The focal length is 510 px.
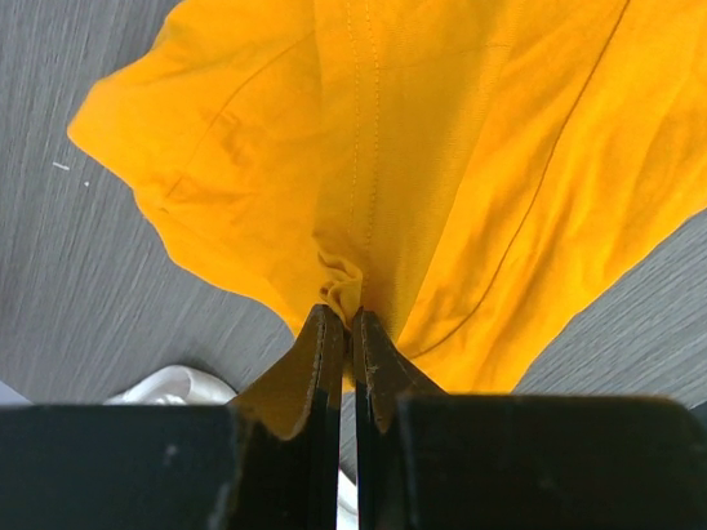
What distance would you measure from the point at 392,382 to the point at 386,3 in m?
0.152

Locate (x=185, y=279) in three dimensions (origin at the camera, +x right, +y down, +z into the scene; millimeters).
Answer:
(-99, 8, 299)

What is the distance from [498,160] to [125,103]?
0.167 meters

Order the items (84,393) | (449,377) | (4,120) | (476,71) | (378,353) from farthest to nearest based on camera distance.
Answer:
(84,393) > (4,120) > (449,377) > (476,71) > (378,353)

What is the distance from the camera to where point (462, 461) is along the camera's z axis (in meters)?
0.032

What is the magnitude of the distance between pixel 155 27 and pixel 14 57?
0.299 feet

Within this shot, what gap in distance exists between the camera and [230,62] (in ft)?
0.701

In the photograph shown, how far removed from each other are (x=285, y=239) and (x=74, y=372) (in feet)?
0.810

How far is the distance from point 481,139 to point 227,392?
0.226m

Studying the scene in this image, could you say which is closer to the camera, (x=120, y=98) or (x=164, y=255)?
(x=120, y=98)

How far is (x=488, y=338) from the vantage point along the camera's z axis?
24.1cm

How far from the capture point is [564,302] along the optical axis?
0.222 metres

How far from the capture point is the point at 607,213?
20.3 centimetres

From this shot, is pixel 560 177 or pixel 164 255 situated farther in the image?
pixel 164 255

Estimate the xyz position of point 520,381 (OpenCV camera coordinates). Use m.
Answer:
(0.086, 0.059, 0.259)

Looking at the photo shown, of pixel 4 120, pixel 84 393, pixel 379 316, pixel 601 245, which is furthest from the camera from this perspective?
pixel 84 393

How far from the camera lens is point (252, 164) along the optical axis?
235mm

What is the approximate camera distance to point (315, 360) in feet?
0.324

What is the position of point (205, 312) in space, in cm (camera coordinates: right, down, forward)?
(-8.9, 2.9, 30.8)

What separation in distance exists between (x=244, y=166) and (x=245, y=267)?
0.052m

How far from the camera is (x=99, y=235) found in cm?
30.3

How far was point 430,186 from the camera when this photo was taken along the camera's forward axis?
0.675 ft

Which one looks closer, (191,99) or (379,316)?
(379,316)
